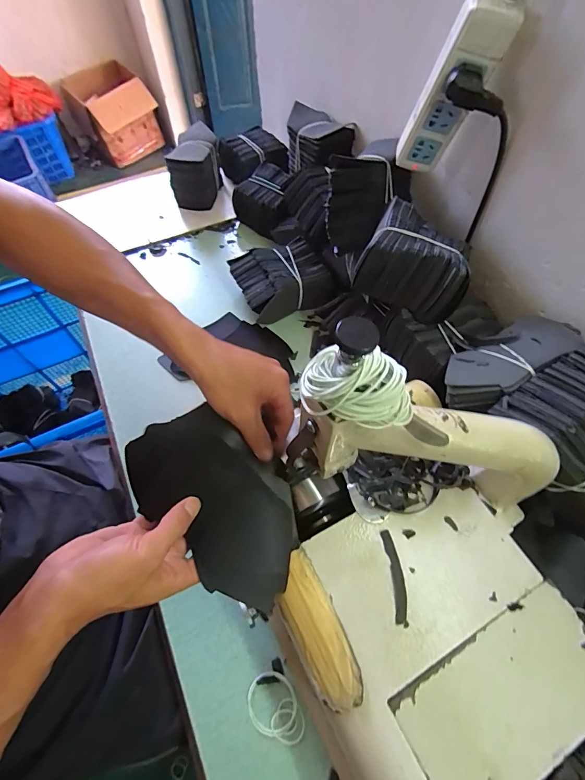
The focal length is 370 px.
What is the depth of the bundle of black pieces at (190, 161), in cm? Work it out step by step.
Edges: (194, 123), (206, 211)
True size ≈ 18.9 cm
Apparent size = √((206 - 194)² + (211 - 123)²) = 89 px
Depth = focal length × true size / apparent size = 370 × 18.9 / 89 = 78.6 cm
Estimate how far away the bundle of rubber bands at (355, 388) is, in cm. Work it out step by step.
Edges: (298, 390), (407, 390)
True size ≈ 6.8 cm
Apparent size = 407 - 298 = 109 px
Depth = focal length × true size / apparent size = 370 × 6.8 / 109 = 23.1 cm
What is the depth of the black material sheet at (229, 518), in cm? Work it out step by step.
Edges: (149, 425), (286, 586)
True size ≈ 19.5 cm
Apparent size = √((286 - 149)² + (586 - 425)²) = 211 px
Depth = focal length × true size / apparent size = 370 × 19.5 / 211 = 34.2 cm
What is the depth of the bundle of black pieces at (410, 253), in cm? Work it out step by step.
Edges: (370, 240), (464, 295)
True size ≈ 13.9 cm
Apparent size = √((464 - 370)² + (295 - 240)²) = 109 px
Depth = focal length × true size / apparent size = 370 × 13.9 / 109 = 47.2 cm
